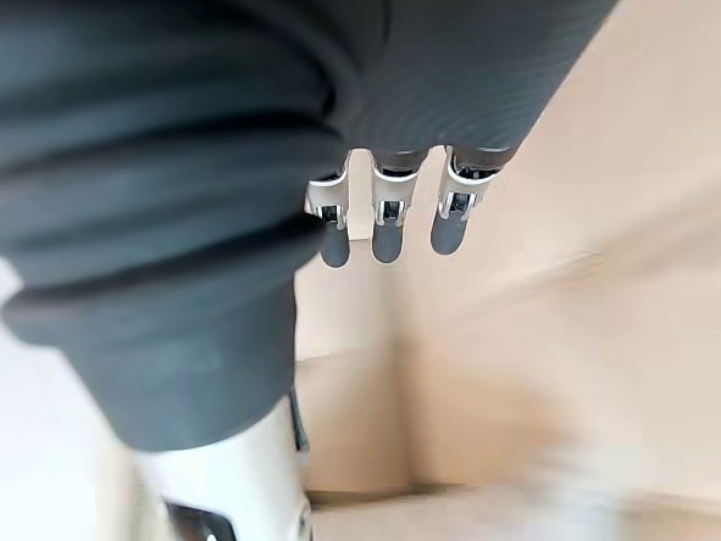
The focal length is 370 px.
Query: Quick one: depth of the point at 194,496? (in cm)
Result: approximately 7.1 cm
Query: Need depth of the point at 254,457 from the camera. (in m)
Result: approximately 0.072 m
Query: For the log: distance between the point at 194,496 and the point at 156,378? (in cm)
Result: approximately 2.9 cm
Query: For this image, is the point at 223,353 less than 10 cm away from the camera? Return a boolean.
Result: true
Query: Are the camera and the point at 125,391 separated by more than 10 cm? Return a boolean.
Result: false
